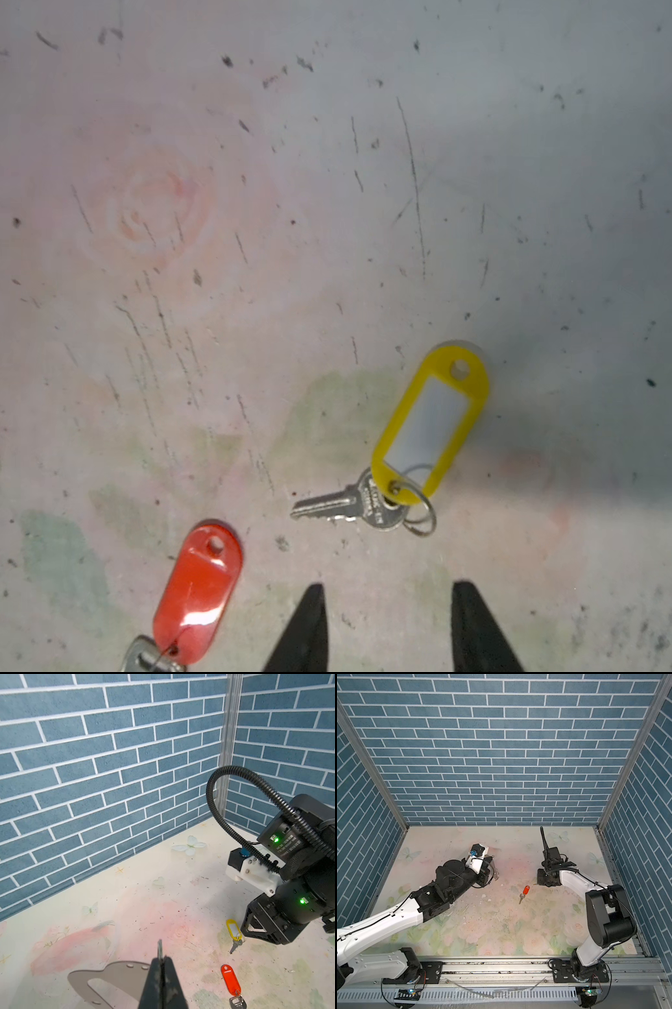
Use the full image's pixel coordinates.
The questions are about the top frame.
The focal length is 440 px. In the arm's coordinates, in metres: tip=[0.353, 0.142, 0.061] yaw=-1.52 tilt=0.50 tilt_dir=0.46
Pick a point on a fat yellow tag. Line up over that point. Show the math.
Fat yellow tag: pixel (431, 420)
Where the gripper would land: (411, 523)
Gap right in the image ≈ 0.008 m
Gap up in the image ≈ 0.031 m
Image right, in the arm's axes = (cos(yaw), sin(yaw)) = (cos(-1.52), sin(-1.52)) = (0.051, -0.999)
Image up, in the arm's axes = (-sin(yaw), cos(yaw)) = (0.999, 0.051)
Move = gap right × image right + gap up × image up = 0.008 × (0.051, -0.999) + 0.031 × (0.999, 0.051) = (0.031, -0.006) m
New position = tip + move = (0.353, 0.142) + (0.031, -0.006) = (0.384, 0.136) m
Distance to move = √(0.031² + (-0.006)²) = 0.032 m
Already lined up (within 0.02 m)? 0.032 ≥ 0.02, so no
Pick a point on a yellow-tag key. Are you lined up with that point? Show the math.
Yellow-tag key: pixel (352, 506)
Where the gripper would land: (411, 523)
Gap right in the image ≈ -0.019 m
Gap up in the image ≈ 0.003 m
Image right, in the arm's axes = (cos(yaw), sin(yaw)) = (cos(-1.52), sin(-1.52)) = (0.051, -0.999)
Image up, in the arm's axes = (-sin(yaw), cos(yaw)) = (0.999, 0.051)
Move = gap right × image right + gap up × image up = -0.019 × (0.051, -0.999) + 0.003 × (0.999, 0.051) = (0.002, 0.019) m
New position = tip + move = (0.353, 0.142) + (0.002, 0.019) = (0.355, 0.161) m
Distance to move = √(0.002² + 0.019²) = 0.019 m
Lined up (within 0.02 m)? 0.019 < 0.02, so yes
